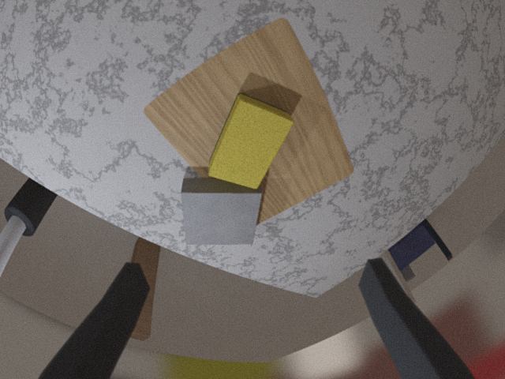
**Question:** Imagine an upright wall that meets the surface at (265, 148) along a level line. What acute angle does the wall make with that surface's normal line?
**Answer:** 0°

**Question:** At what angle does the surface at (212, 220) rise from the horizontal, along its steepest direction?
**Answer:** 0°

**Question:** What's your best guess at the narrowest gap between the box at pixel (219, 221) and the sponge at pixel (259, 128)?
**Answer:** 6 millimeters

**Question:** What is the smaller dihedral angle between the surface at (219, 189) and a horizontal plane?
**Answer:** 88°

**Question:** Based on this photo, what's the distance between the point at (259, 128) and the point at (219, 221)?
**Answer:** 164 millimeters

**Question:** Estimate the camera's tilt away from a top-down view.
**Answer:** 39°

